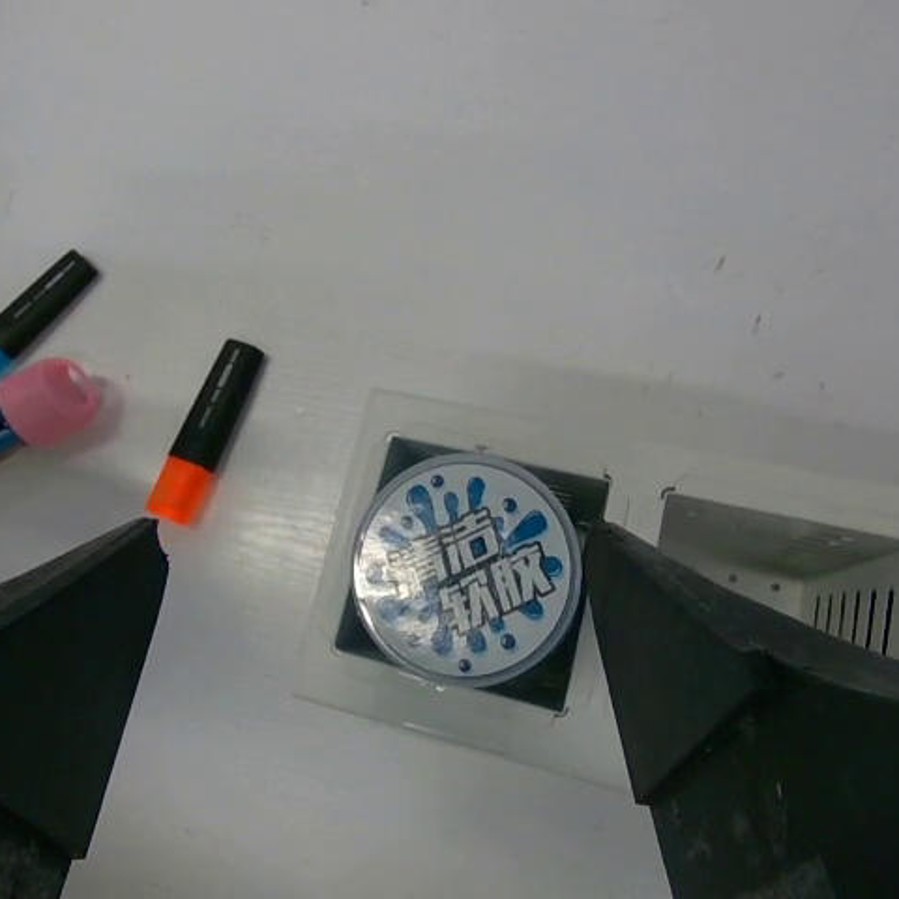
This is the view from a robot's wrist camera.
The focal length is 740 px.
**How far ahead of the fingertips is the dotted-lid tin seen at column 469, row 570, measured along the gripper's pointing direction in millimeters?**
about 21 mm

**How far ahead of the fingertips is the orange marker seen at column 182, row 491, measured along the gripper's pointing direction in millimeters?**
about 147 mm

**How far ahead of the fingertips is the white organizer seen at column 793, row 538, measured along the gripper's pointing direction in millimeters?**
about 53 mm

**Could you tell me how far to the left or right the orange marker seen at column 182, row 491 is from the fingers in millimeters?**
left by 109 mm

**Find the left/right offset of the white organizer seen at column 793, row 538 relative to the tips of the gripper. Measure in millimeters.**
right by 137 mm

